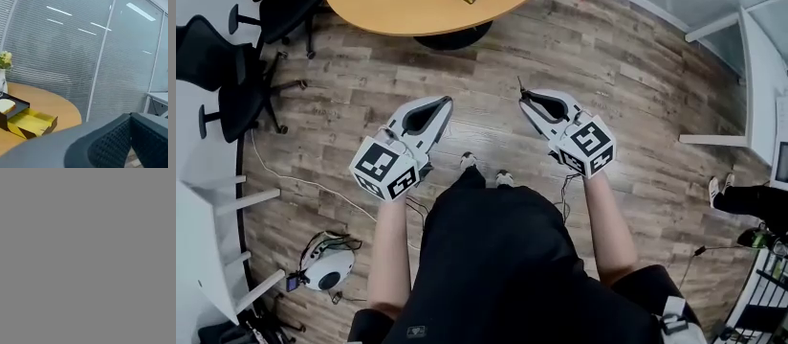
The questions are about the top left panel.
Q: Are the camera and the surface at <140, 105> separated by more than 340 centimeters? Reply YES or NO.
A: NO
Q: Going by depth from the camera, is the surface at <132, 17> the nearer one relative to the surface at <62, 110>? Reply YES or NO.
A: NO
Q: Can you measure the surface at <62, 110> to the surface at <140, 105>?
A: ~153 centimeters
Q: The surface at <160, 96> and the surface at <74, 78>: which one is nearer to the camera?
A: The surface at <74, 78>
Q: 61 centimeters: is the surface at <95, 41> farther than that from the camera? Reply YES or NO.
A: YES
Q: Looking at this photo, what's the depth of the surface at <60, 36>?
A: ~129 centimeters
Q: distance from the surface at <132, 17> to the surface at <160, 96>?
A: ~142 centimeters
